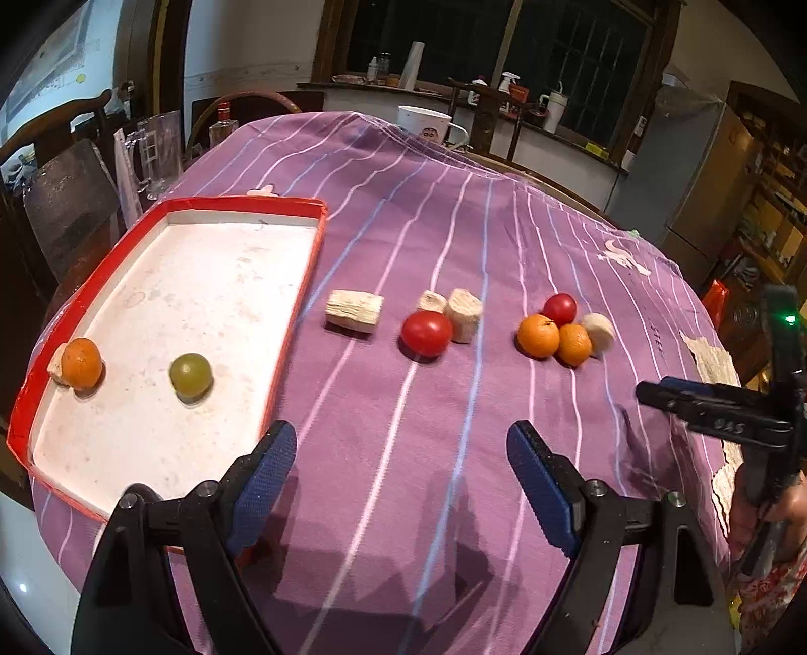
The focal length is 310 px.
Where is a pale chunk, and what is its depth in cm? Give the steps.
Location: (354, 311)
Edge pixels: (326, 303), (379, 316)
Apparent span = √((379 - 326)² + (316 - 303)²) = 55 px
Physical span ≈ 3.7 cm
Depth = focal length · physical span / apparent span = 310 · 3.7 / 55 = 20.9 cm
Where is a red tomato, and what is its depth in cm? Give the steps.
Location: (426, 332)
Edge pixels: (404, 321), (448, 343)
Apparent span = √((448 - 404)² + (343 - 321)²) = 49 px
Physical span ≈ 3.2 cm
Depth = focal length · physical span / apparent span = 310 · 3.2 / 49 = 20.2 cm
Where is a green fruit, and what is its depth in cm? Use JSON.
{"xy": [190, 375], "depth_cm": 14.1}
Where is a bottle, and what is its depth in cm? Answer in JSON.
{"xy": [222, 124], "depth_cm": 44.2}
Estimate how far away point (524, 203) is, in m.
0.465
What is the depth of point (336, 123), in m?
0.433
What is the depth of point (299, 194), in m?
0.339
